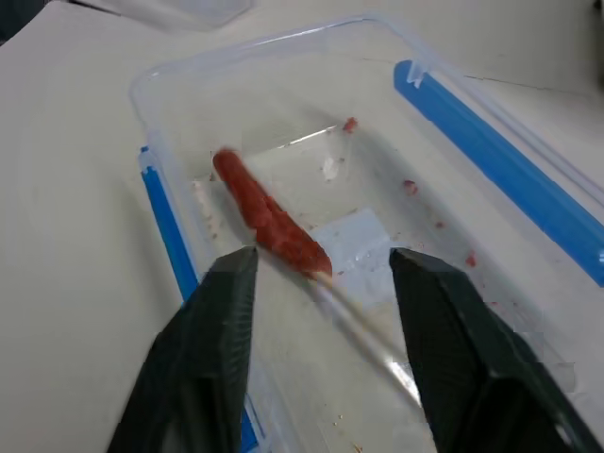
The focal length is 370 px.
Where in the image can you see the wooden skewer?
[363, 327]

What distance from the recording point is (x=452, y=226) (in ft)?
0.644

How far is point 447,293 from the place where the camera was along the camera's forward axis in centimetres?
6.9

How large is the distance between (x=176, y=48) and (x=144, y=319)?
235 mm

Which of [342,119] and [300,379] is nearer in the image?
[300,379]

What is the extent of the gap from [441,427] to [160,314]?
5.54 inches

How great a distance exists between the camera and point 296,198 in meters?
0.216

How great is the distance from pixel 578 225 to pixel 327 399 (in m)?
0.142

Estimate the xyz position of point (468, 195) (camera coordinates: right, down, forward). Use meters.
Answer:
(0.092, -0.017, 0.205)

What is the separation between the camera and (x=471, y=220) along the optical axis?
0.644 ft

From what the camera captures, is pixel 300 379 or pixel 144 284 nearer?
pixel 300 379

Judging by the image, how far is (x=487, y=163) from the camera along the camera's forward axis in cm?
20.9

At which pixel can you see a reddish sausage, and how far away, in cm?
(269,216), 19.6 cm

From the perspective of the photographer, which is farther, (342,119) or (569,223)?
(342,119)

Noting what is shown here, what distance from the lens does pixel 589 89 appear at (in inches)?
10.13

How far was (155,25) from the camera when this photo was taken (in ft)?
1.088

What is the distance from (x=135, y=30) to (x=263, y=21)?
115mm

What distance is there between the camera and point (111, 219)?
0.210 meters

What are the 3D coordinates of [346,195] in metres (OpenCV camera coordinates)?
(0.026, -0.018, 0.215)
